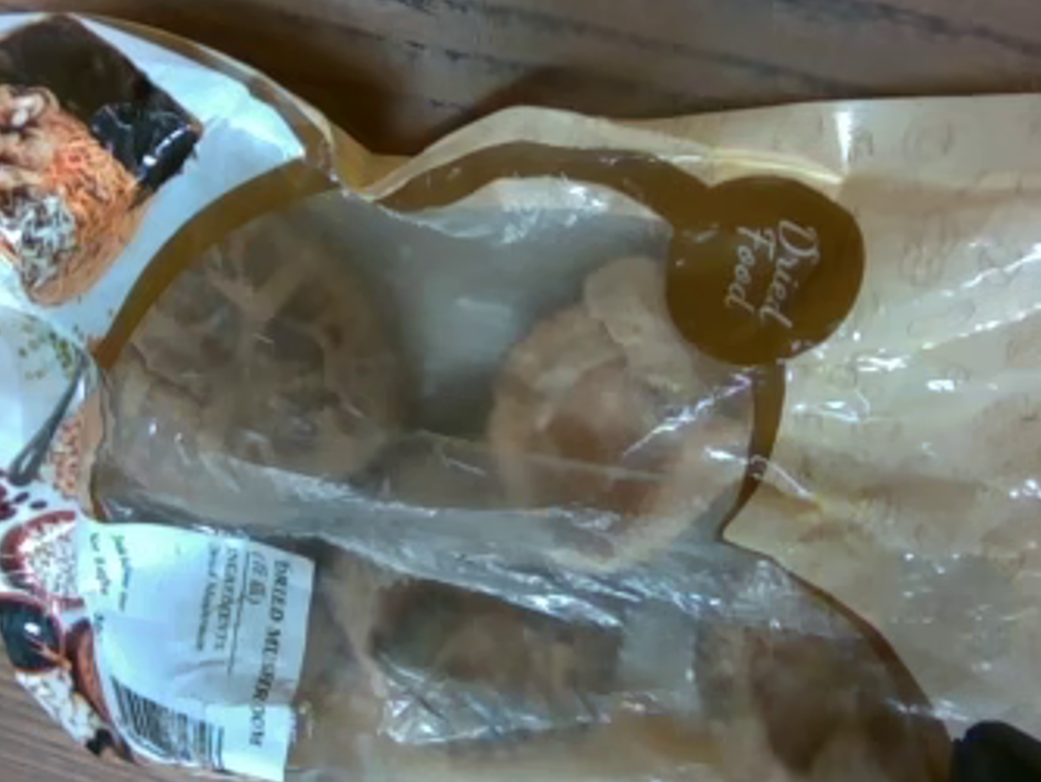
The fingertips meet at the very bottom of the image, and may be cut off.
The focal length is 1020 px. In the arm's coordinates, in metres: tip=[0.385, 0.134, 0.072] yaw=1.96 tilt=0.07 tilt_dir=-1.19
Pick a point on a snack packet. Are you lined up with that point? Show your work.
Snack packet: at (587, 465)
Going straight down, the gripper lands at: (491, 509)
Offset right in the picture ≈ 0.013 m
Offset up in the picture ≈ 0.008 m
Picture right, in the arm's axes = (cos(yaw), sin(yaw)) = (cos(1.96), sin(1.96)) = (-0.379, 0.925)
Picture up, in the arm's axes = (-sin(yaw), cos(yaw)) = (-0.925, -0.379)
Move = offset right · picture right + offset up · picture up = 0.013 · (-0.379, 0.925) + 0.008 · (-0.925, -0.379) = (-0.012, 0.009) m
Goal = tip + move = (0.385, 0.134) + (-0.012, 0.009) = (0.373, 0.143) m
Distance to move = √((-0.012)² + 0.009²) = 0.015 m
Lined up (within 0.02 m)? 0.015 < 0.02, so yes
